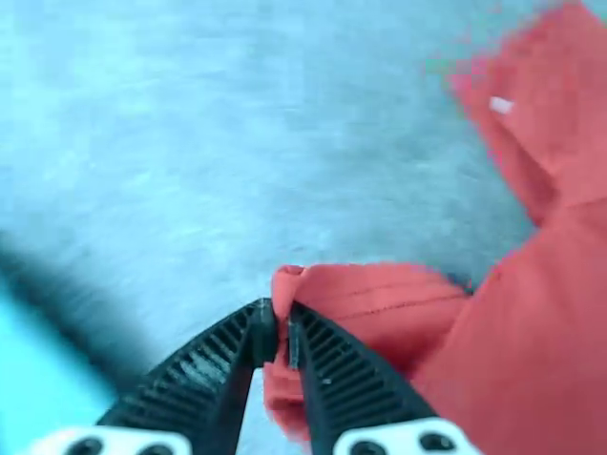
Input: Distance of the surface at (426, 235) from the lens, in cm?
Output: About 18.6 cm from the camera.
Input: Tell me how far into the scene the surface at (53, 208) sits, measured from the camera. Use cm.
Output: 19.4 cm or so.
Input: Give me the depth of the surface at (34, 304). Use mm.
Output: 204 mm or so.
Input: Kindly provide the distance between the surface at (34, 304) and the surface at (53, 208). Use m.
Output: I get 0.049 m.
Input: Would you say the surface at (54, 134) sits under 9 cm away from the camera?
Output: No.
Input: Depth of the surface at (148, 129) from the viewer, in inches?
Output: Around 7.2 in.
